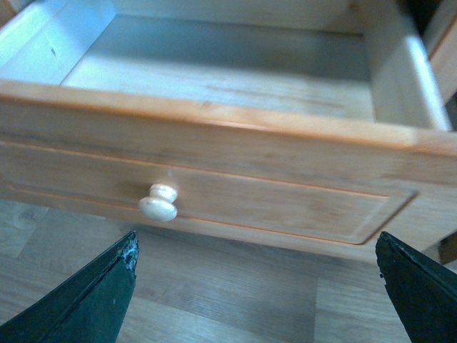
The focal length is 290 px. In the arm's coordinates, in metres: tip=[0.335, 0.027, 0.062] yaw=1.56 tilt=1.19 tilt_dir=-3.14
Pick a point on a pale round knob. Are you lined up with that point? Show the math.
Pale round knob: at (156, 206)
Spot straight below the gripper: below the picture
Offset right in the picture ≈ -0.057 m
Offset up in the picture ≈ 0.049 m
Picture right, in the arm's axes = (cos(yaw), sin(yaw)) = (cos(1.56), sin(1.56)) = (0.011, 1.000)
Picture up, in the arm's axes = (-sin(yaw), cos(yaw)) = (-1.000, 0.011)
Move = offset right * picture right + offset up * picture up = -0.057 * (0.011, 1.000) + 0.049 * (-1.000, 0.011) = (-0.050, -0.056) m
Goal = tip + move = (0.335, 0.027) + (-0.050, -0.056) = (0.285, -0.029) m
Distance to move = sqrt((-0.050)^2 + (-0.056)^2) = 0.075 m
Lined up (within 0.02 m)? 0.075 >= 0.02, so no
